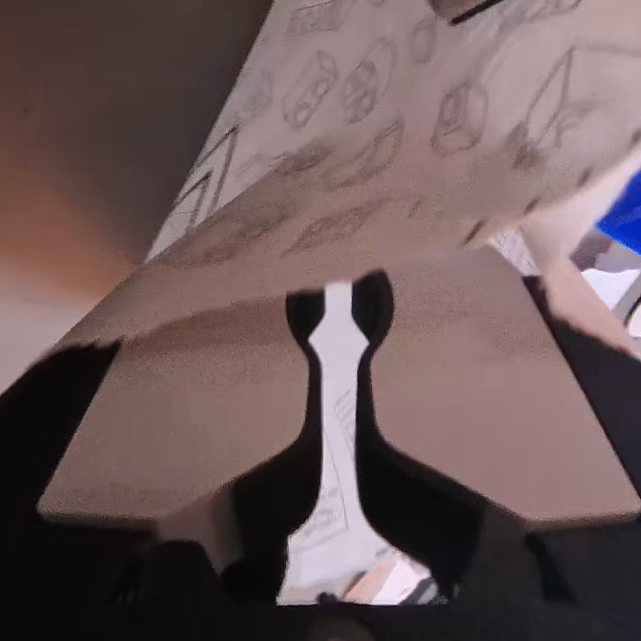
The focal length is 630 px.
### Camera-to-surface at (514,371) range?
Approx. 3.2 inches

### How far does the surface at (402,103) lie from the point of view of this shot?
Approx. 3.9 inches

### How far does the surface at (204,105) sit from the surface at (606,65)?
Approx. 5.1 inches

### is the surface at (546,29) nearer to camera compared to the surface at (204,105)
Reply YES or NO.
YES

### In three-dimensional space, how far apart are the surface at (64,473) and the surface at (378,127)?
Approx. 2.7 inches

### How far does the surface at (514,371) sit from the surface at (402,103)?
Approx. 1.9 inches

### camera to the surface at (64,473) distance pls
Approx. 2.9 inches

